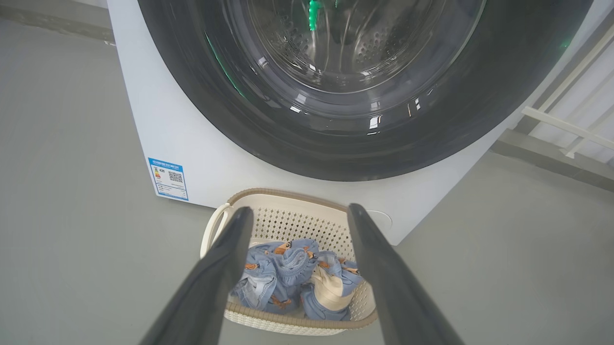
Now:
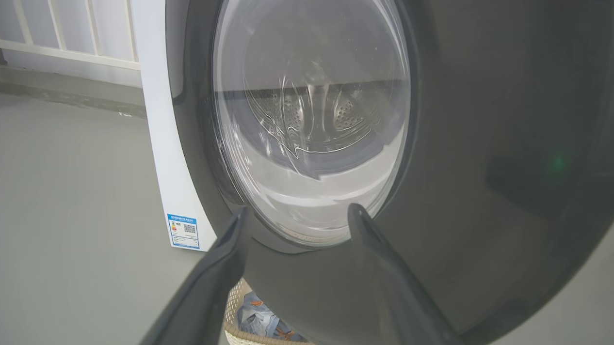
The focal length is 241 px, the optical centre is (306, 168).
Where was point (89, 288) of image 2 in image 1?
[61, 235]
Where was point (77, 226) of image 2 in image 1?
[50, 166]
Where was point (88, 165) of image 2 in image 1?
[66, 98]
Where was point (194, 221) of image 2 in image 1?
[180, 168]
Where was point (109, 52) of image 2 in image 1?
out of view
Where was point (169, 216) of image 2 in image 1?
[150, 160]
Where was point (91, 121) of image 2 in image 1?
[72, 49]
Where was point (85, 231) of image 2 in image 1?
[59, 171]
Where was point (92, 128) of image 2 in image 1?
[73, 56]
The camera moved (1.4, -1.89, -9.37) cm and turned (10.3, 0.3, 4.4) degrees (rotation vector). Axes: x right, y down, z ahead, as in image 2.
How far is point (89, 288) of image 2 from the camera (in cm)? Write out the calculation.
Same point in image 1: (61, 235)
Lens distortion: too large to triangulate
Depth ≈ 47.7 cm
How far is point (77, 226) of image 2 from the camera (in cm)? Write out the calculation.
Same point in image 1: (50, 166)
Lens distortion: too large to triangulate
Depth ≈ 59.3 cm
